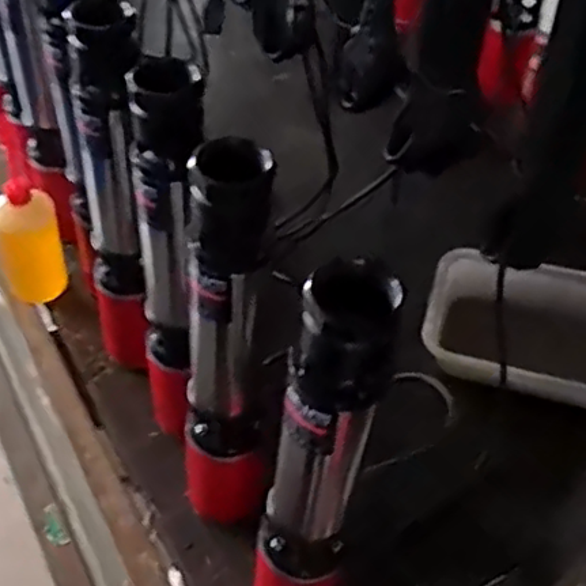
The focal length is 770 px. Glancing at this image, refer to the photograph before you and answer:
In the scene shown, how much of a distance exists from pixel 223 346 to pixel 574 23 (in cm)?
32.1

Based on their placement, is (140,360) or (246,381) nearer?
(246,381)

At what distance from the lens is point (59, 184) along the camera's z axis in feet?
3.109

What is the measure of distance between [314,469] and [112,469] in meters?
0.389

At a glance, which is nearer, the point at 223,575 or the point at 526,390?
the point at 223,575

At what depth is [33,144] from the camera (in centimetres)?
97.1

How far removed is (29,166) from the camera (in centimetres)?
99.4

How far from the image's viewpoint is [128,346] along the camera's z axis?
88.7 centimetres

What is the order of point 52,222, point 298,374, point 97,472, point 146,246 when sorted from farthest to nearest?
point 52,222 → point 97,472 → point 146,246 → point 298,374

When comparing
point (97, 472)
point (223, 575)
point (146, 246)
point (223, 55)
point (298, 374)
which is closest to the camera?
point (298, 374)

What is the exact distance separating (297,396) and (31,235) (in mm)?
557

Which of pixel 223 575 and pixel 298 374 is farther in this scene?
pixel 223 575

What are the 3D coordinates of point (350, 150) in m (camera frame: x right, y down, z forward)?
(0.090, -0.229, 1.260)

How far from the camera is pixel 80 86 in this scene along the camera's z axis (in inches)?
26.57

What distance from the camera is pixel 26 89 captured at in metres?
0.909

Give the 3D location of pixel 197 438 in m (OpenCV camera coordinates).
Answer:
(-0.087, 0.133, 0.690)

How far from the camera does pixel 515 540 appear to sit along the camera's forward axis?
2.615ft

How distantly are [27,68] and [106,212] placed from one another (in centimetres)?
23.9

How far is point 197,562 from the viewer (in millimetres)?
760

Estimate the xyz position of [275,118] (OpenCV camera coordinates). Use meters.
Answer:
(-0.033, -0.301, 1.348)

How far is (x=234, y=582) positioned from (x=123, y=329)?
311 mm

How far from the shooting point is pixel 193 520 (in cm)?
77.9

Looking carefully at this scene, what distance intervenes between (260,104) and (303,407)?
37.06 inches
